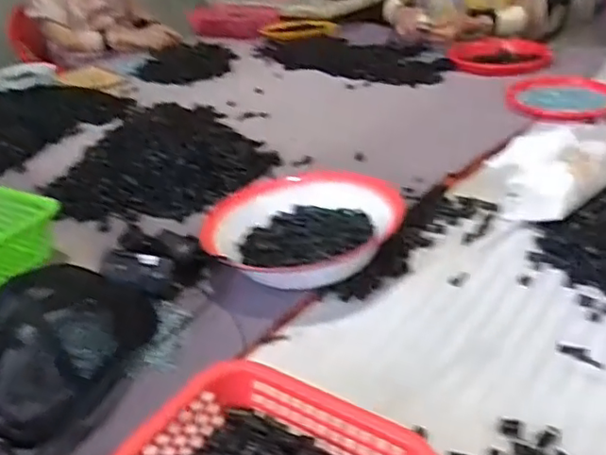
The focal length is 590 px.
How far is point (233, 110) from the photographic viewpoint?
4.366ft

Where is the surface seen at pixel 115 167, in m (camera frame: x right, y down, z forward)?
(-0.299, -0.096, 0.946)

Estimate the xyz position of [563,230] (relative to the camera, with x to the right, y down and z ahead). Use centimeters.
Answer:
(32.9, 0.4, 74.7)

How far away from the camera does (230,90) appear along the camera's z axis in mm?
1451

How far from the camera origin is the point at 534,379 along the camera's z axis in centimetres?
57.8

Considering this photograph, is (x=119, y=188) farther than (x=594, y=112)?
No

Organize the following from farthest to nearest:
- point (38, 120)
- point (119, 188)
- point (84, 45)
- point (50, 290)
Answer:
point (84, 45) → point (38, 120) → point (119, 188) → point (50, 290)

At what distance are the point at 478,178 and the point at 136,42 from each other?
1.316m

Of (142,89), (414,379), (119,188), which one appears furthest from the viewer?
(142,89)

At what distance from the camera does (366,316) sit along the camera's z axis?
681 mm

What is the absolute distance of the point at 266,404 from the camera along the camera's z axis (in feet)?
1.687

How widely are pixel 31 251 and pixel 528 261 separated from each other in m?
0.637

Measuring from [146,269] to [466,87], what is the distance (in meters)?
0.933

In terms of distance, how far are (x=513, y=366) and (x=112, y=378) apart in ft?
1.294

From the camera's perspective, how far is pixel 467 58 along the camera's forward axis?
4.831 ft

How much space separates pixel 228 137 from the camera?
106.3cm

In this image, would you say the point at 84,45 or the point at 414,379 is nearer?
the point at 414,379

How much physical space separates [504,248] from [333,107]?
0.669 m

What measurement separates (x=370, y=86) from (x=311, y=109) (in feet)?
0.585

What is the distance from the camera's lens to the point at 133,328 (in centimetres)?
68.4

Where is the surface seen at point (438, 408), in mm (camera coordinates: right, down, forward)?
(126, 169, 552)

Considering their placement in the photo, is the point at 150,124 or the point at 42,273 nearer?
the point at 42,273

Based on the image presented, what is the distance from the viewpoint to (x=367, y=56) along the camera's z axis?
156.1cm
